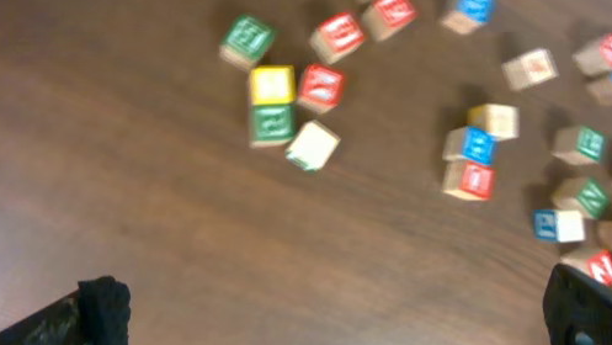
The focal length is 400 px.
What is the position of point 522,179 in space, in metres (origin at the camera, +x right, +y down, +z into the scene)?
(0.227, 0.007, 0.408)

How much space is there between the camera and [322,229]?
14.19 inches

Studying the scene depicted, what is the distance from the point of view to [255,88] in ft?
1.07

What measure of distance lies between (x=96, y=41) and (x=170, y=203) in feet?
0.48

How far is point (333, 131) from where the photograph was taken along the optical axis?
1.210ft

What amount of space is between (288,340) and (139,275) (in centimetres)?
13.5

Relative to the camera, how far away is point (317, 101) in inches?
13.24

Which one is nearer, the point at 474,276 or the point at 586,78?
the point at 474,276

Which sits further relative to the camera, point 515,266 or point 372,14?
point 515,266

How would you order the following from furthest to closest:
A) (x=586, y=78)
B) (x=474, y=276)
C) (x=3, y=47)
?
(x=586, y=78), (x=474, y=276), (x=3, y=47)

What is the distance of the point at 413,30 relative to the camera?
39.5cm

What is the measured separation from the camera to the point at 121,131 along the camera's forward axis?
332mm

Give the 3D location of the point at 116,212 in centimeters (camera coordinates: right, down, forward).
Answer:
(-15.1, 3.2, 32.7)

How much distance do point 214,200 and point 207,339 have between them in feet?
0.37

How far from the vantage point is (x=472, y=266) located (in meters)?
0.39

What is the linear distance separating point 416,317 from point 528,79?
260 millimetres

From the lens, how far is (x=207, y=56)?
350 mm

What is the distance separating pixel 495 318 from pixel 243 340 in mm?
244

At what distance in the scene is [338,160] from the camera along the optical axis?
0.37m

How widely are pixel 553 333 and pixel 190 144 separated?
304 mm

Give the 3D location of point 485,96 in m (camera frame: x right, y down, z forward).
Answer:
(0.188, -0.079, 0.406)

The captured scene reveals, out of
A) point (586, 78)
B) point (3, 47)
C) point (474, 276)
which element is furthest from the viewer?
point (586, 78)
